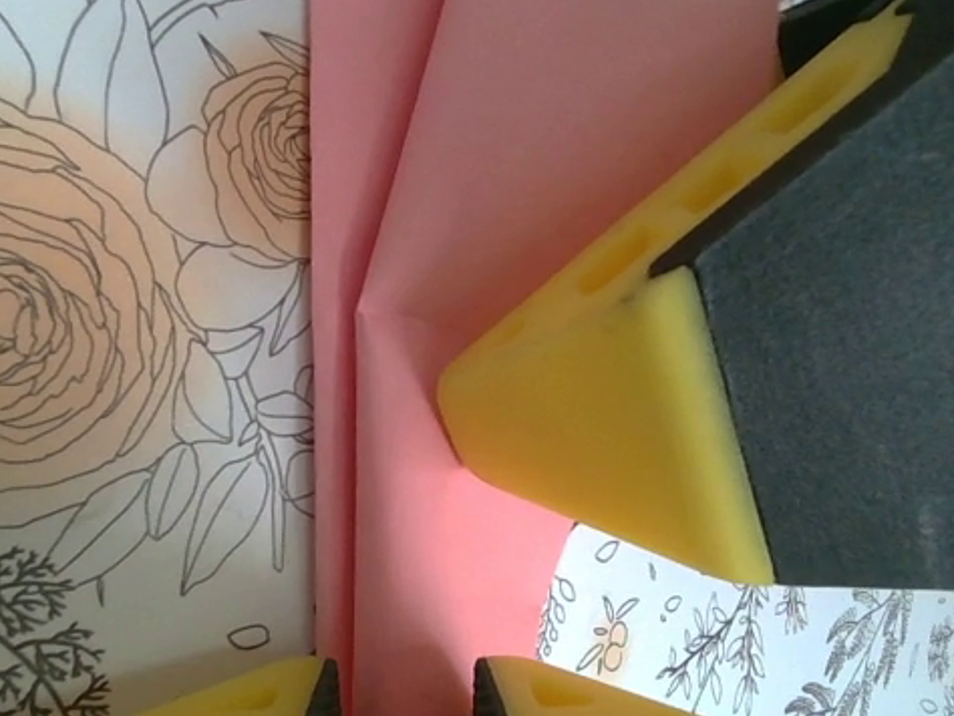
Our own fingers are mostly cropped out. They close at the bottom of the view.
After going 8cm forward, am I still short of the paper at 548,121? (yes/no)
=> no
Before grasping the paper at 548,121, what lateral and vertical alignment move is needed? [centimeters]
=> 2.0cm to the right; 5.9cm up
